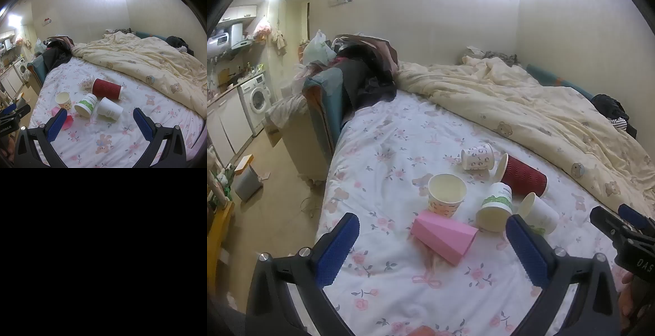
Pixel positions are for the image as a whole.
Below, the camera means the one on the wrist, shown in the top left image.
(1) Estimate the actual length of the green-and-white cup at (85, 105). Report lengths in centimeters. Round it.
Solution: 10 cm
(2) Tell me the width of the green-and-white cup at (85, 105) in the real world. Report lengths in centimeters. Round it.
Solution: 6 cm
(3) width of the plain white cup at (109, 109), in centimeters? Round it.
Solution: 6 cm
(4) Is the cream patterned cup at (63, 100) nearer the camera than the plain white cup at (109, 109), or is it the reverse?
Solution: the plain white cup
